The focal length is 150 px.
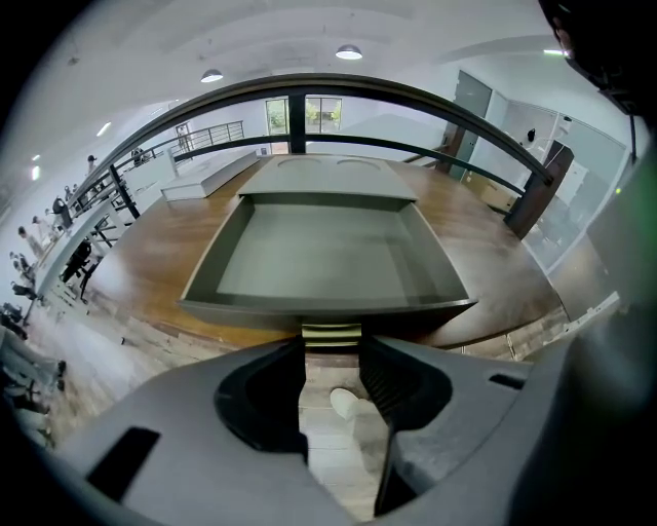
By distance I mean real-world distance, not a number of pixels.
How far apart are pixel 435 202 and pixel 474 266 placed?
0.18 meters

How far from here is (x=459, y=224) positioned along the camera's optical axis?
242 mm

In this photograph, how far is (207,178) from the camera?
0.27 m

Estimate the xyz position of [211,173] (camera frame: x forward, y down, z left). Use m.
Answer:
(0.280, -0.206, 0.276)

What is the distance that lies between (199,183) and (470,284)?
0.50 metres

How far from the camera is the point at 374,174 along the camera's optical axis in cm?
22.3

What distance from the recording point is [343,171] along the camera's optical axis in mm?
213

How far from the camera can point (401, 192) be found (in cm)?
17.4

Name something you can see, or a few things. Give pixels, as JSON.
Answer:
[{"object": "drawer", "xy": [323, 256]}]

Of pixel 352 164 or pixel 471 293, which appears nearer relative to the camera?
pixel 471 293

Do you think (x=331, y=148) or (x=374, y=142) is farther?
(x=331, y=148)

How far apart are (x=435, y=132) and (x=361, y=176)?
2451 mm

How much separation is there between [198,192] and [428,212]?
1.581 ft

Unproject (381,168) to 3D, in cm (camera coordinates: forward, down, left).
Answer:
(26.0, -17.4, -9.4)

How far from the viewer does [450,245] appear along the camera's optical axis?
7.85 inches

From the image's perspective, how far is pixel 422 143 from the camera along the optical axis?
1609 mm

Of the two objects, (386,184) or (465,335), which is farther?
(386,184)

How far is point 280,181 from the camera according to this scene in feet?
0.60
